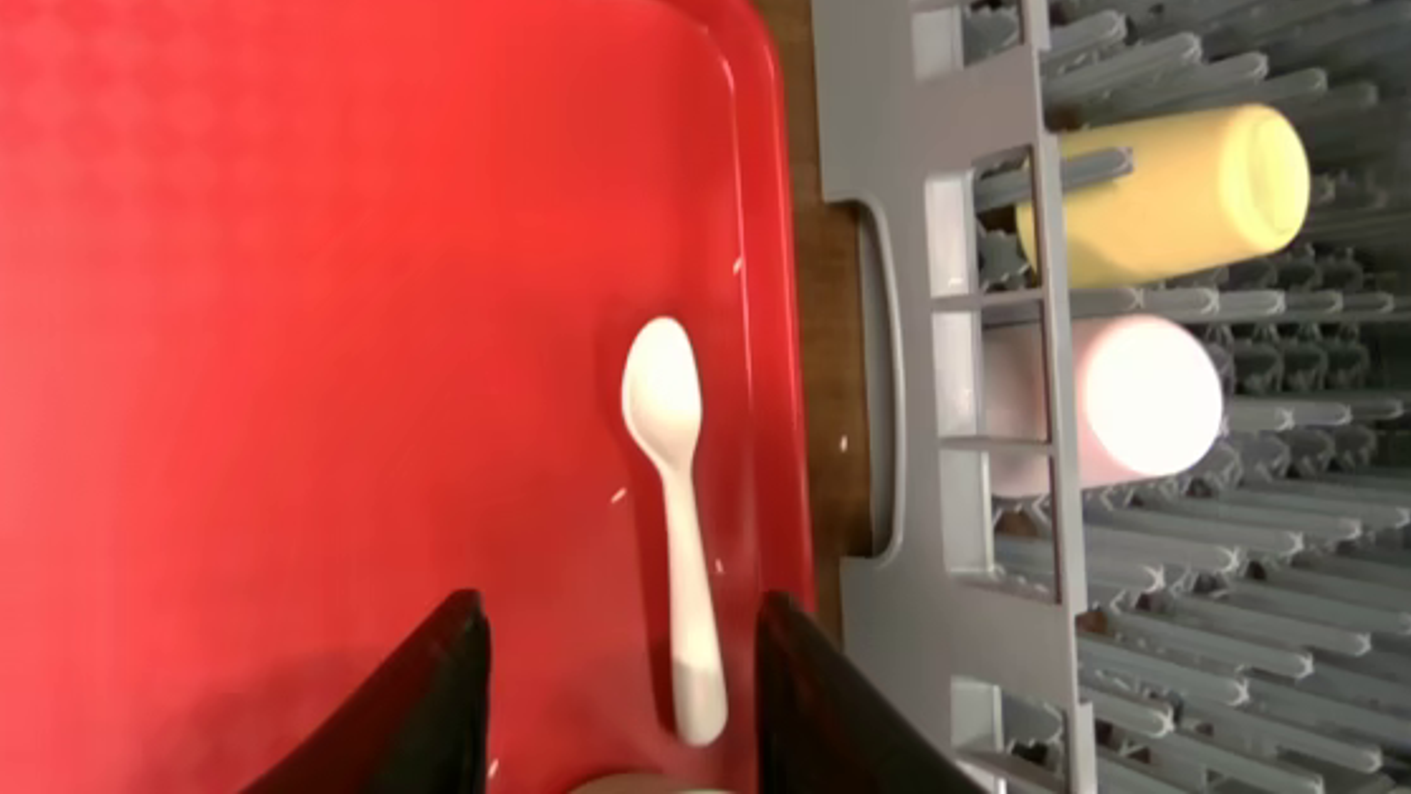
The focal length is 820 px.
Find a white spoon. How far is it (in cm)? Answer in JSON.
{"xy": [658, 380], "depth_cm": 29.7}
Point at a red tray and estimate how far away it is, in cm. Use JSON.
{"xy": [299, 152], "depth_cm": 25.6}
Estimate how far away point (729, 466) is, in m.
0.321
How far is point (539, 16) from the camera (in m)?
0.295
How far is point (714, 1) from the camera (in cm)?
31.9
